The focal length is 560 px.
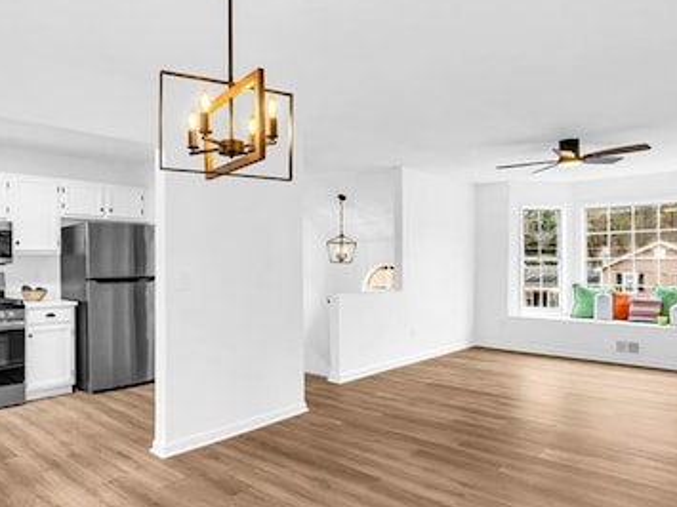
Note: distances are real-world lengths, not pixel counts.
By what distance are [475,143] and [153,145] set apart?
334 centimetres

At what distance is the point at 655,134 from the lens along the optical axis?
5.42 m

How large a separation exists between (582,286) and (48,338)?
679cm

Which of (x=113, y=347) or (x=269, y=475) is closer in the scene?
(x=269, y=475)

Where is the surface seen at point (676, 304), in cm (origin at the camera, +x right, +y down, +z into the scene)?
(410, 62, 721)

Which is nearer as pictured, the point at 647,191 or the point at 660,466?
the point at 660,466

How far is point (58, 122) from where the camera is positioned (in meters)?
3.22

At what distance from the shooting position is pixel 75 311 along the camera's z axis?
5.40 metres

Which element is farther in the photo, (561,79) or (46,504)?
(561,79)

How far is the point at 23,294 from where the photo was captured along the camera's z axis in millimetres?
5468

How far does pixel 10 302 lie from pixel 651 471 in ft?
17.2

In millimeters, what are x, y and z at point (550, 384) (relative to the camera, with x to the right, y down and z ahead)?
(2204, 1379, 6086)

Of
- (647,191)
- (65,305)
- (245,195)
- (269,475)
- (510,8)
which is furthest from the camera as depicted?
(647,191)

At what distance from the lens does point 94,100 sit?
340 cm

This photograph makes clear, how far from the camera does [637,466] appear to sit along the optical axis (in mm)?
3713

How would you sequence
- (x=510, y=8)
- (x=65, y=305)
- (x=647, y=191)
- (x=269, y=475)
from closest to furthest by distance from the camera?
(x=510, y=8), (x=269, y=475), (x=65, y=305), (x=647, y=191)

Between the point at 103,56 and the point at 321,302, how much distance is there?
6.02 meters

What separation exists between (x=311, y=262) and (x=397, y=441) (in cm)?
509

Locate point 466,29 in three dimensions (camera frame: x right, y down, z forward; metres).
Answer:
(0.66, -1.17, 3.01)

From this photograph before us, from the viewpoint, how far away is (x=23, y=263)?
221 inches

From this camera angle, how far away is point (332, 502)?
3.06m

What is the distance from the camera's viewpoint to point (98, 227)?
5.33m

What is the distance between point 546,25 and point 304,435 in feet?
10.1
